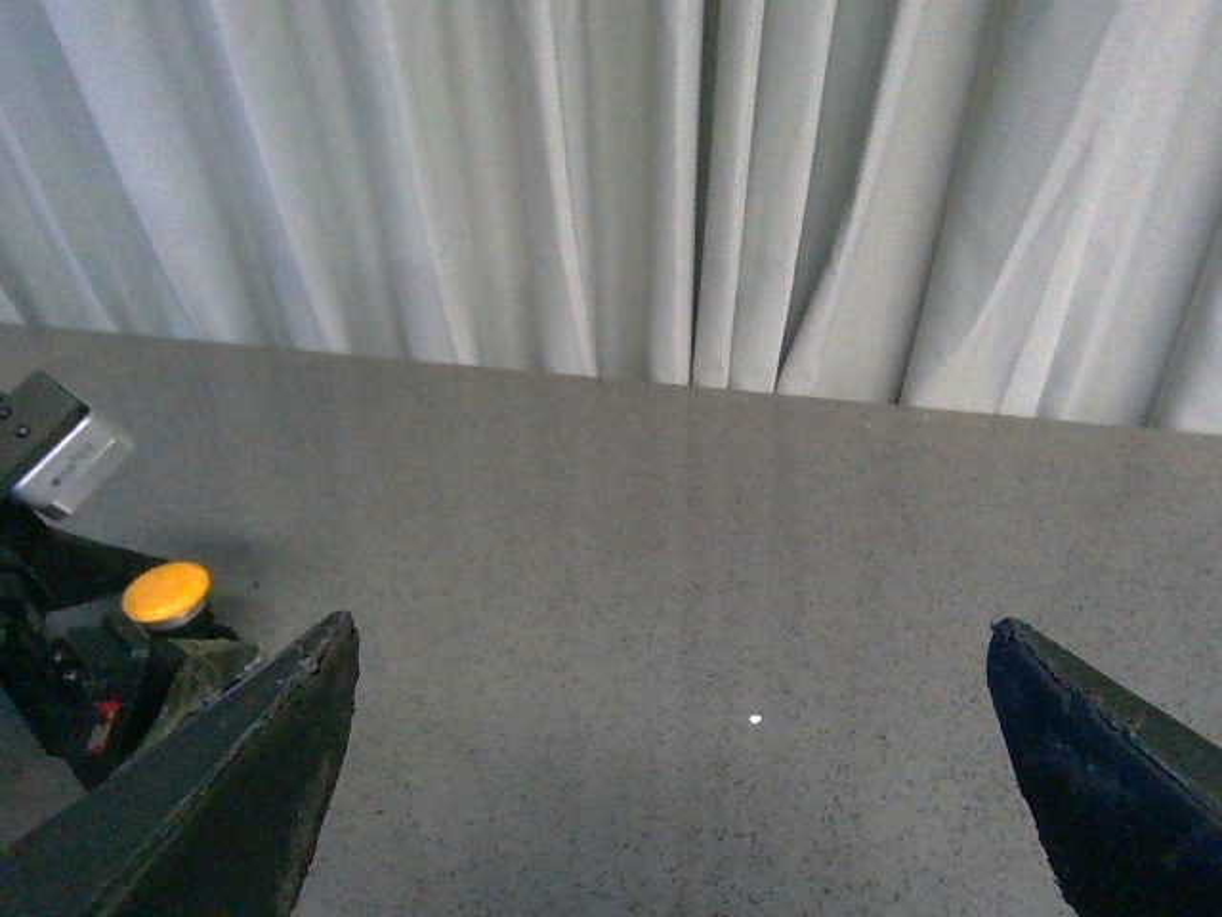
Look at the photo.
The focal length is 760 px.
The span of the button from edge to edge is 38 millimeters.
The button is at a depth of 352 millimeters.
